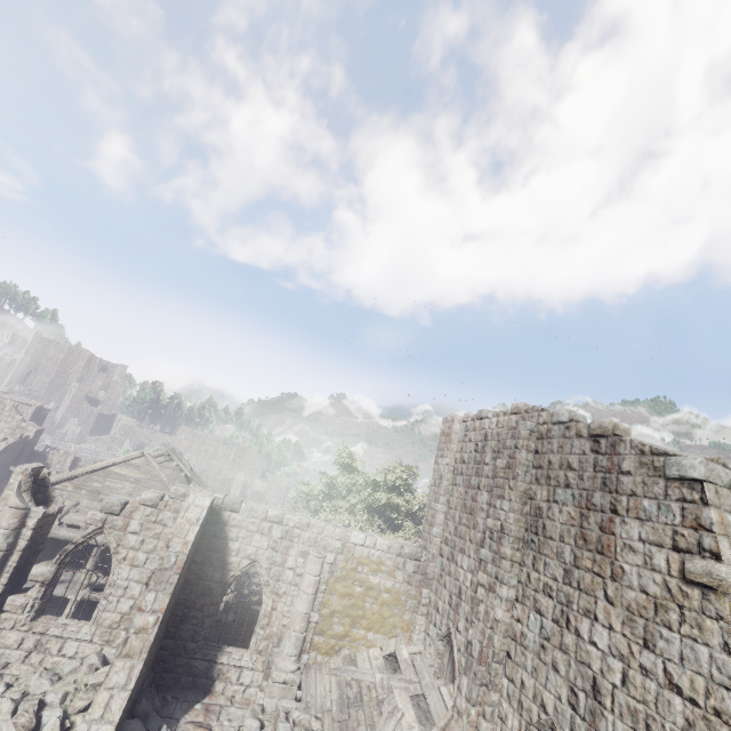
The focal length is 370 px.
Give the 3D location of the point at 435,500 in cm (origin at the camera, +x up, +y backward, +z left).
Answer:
(-601, -1623, -312)

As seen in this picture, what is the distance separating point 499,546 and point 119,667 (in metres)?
10.8

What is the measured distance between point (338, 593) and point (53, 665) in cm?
922

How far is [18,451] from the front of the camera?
101 feet

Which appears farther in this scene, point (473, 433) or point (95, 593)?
point (95, 593)

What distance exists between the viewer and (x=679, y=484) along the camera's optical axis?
758 centimetres

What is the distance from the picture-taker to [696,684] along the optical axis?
6.30m

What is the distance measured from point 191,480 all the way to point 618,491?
25741 millimetres

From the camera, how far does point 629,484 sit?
8547 millimetres

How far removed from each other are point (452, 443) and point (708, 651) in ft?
34.7

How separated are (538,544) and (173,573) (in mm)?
10595

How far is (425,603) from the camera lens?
1480 cm

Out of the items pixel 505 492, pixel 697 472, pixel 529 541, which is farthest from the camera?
pixel 505 492

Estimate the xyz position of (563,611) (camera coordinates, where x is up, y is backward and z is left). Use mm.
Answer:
(-6093, -9047, -4905)

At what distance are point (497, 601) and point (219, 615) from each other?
48.3ft

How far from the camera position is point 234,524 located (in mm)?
13742

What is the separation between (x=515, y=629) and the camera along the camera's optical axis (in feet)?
33.5

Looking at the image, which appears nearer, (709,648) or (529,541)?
(709,648)

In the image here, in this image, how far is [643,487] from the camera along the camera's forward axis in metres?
8.23

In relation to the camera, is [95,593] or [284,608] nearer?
[284,608]

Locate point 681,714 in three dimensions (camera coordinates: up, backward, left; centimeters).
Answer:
(-606, -635, -549)

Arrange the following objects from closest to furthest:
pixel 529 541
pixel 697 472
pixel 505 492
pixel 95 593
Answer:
1. pixel 697 472
2. pixel 529 541
3. pixel 505 492
4. pixel 95 593

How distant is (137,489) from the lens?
2041 cm
